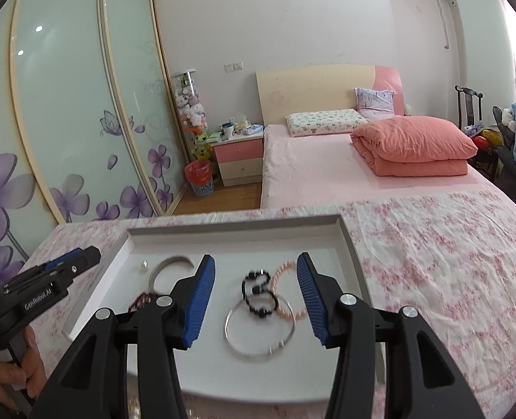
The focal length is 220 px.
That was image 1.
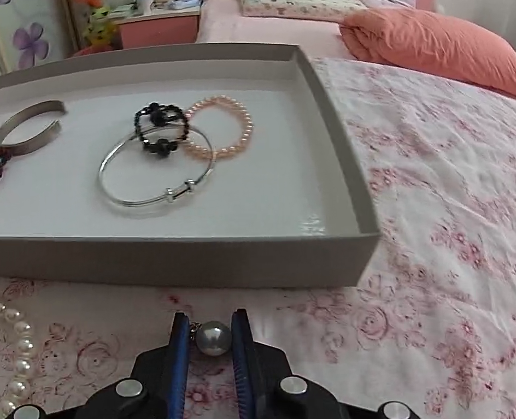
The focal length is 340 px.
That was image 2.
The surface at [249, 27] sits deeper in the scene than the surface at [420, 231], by 1140 mm.
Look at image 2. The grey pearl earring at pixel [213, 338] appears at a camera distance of 112 mm.
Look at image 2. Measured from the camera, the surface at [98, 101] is 242 mm away.
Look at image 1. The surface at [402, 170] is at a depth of 876 mm.
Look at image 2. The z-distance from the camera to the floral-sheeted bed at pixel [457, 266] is 150 mm.
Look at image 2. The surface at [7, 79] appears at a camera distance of 242 mm.
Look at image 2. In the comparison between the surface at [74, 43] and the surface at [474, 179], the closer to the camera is the surface at [474, 179].
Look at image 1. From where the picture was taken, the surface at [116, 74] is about 1026 mm away.
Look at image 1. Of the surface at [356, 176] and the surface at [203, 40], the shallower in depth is the surface at [356, 176].
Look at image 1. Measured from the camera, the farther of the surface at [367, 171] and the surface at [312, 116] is the surface at [312, 116].
